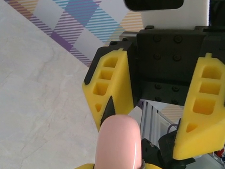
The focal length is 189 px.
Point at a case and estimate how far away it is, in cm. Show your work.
Pixel: (117, 157)
Edges: (94, 166), (141, 166)
Span in pixels = 141 - 94 = 47 px
True span ≈ 1.9 cm
Distance = focal length × true span / span in pixels = 189 × 1.9 / 47 = 7.6 cm
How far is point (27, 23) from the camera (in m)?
0.591
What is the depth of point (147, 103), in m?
0.783
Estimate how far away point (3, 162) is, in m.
0.319
